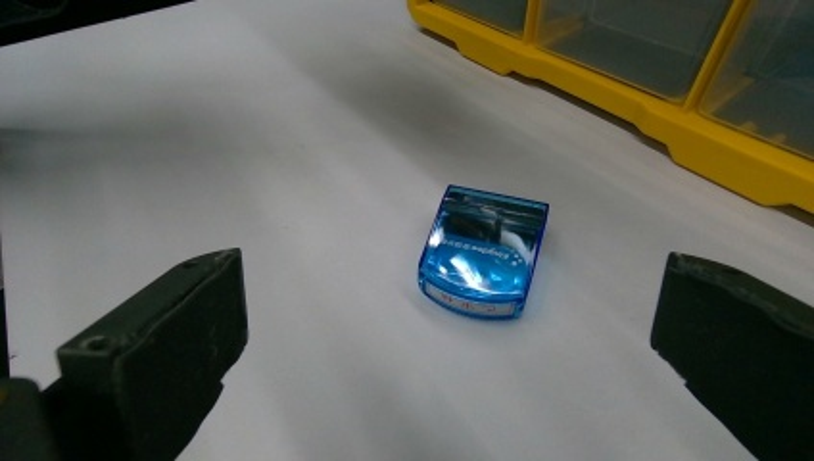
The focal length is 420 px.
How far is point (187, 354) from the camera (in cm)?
6.5
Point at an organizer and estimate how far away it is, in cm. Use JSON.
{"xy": [694, 66], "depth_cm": 22.0}
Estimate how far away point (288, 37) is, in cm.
40.4
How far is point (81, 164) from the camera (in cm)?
28.1
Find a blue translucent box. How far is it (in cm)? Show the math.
Pixel: (482, 248)
Opposite edges: (429, 239), (533, 266)
Size in pixels = sqrt((533 - 429)^2 + (266 - 239)^2) = 107 px
Physical size ≈ 4.6 cm
Depth = focal length * physical size / size in pixels = 420 * 4.6 / 107 = 18.1 cm
